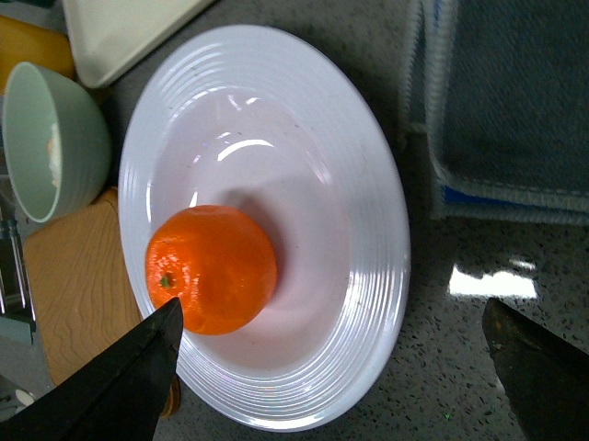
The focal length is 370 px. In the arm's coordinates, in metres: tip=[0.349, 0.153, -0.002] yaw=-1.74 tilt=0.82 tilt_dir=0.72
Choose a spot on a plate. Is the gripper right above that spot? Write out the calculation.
Plate: pixel (248, 123)
Going straight down, the gripper lands at: (406, 278)
Error right in the image ≈ -0.103 m
Error up in the image ≈ 0.076 m
Image right, in the arm's axes = (cos(yaw), sin(yaw)) = (cos(-1.74), sin(-1.74)) = (-0.168, -0.986)
Image up, in the arm's axes = (-sin(yaw), cos(yaw)) = (0.986, -0.168)
Move = error right * image right + error up * image up = -0.103 * (-0.168, -0.986) + 0.076 * (0.986, -0.168) = (0.092, 0.089) m
Goal = tip + move = (0.349, 0.153) + (0.092, 0.089) = (0.441, 0.242) m
Distance to move = sqrt(0.092^2 + 0.089^2) = 0.128 m
Lined up (within 0.02 m)? 0.128 >= 0.02, so no
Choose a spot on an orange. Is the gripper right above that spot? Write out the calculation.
Orange: pixel (209, 257)
Going straight down, the gripper lands at: (406, 278)
Error right in the image ≈ -0.091 m
Error up in the image ≈ 0.002 m
Image right, in the arm's axes = (cos(yaw), sin(yaw)) = (cos(-1.74), sin(-1.74)) = (-0.168, -0.986)
Image up, in the arm's axes = (-sin(yaw), cos(yaw)) = (0.986, -0.168)
Move = error right * image right + error up * image up = -0.091 * (-0.168, -0.986) + 0.002 * (0.986, -0.168) = (0.017, 0.089) m
Goal = tip + move = (0.349, 0.153) + (0.017, 0.089) = (0.366, 0.242) m
Distance to move = sqrt(0.017^2 + 0.089^2) = 0.091 m
Lined up (within 0.02 m)? 0.091 >= 0.02, so no
